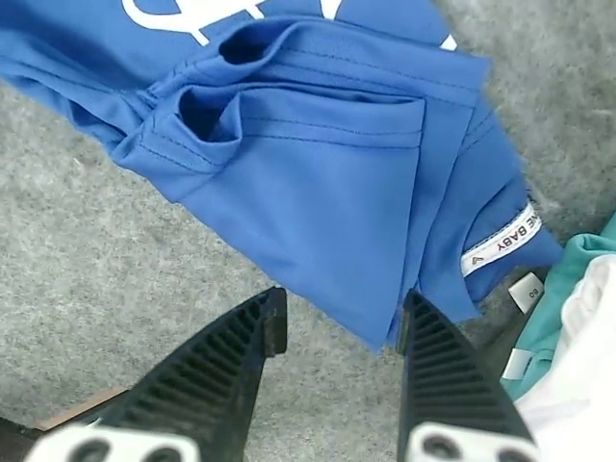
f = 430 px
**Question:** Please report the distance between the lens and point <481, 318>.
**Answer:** Approximately 211mm.

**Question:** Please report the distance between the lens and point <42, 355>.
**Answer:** Approximately 220mm.

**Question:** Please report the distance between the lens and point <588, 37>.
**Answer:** Approximately 166mm.

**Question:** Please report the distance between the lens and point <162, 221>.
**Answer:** Approximately 194mm.

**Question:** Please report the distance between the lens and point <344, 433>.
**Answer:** Approximately 238mm.

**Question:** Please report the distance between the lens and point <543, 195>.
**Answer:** Approximately 190mm.

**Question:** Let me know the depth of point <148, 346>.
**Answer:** Approximately 218mm.

